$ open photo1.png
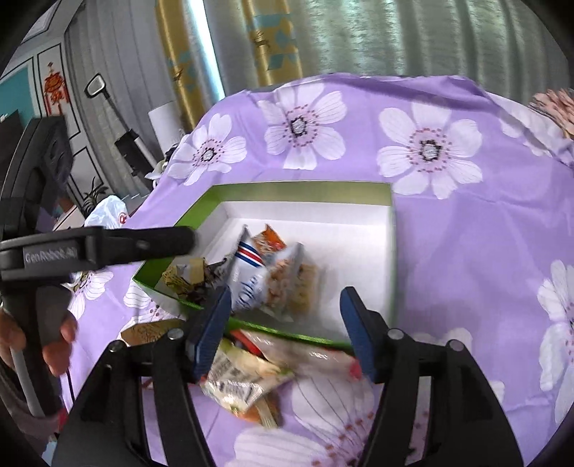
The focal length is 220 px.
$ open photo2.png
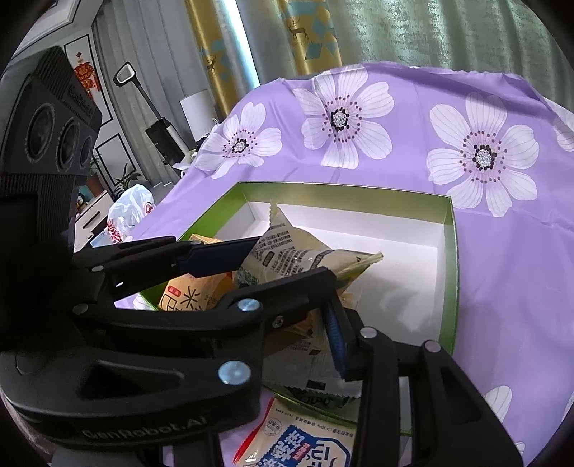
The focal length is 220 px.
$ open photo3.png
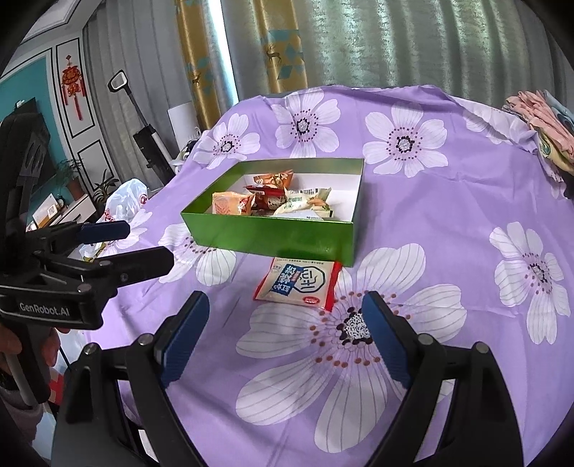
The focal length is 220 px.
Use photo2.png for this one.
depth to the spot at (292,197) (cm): 27
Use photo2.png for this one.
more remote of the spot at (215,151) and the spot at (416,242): spot at (215,151)
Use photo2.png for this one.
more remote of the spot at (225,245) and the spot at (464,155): spot at (464,155)
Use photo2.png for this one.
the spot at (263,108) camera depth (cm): 49
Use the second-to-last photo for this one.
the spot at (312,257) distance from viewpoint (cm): 11
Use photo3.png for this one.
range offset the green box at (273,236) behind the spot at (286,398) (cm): 13
